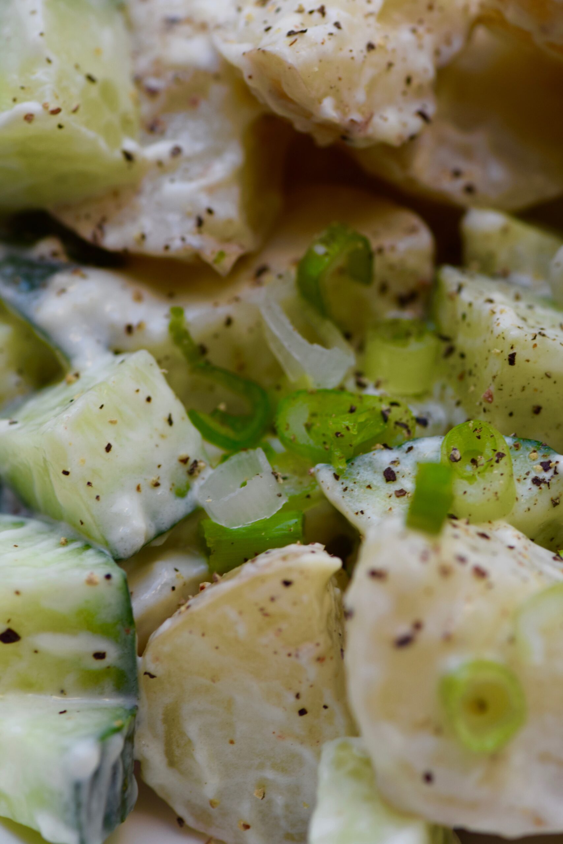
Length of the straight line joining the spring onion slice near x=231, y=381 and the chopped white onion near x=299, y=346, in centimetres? 0.8
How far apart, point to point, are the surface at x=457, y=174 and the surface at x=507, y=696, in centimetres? 6.0
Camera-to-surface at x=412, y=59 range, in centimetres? 11.0
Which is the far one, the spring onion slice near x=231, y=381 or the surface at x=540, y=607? spring onion slice near x=231, y=381
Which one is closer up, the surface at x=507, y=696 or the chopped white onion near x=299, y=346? surface at x=507, y=696
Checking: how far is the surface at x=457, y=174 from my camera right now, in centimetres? 12.0
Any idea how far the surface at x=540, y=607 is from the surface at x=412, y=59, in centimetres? 5.6
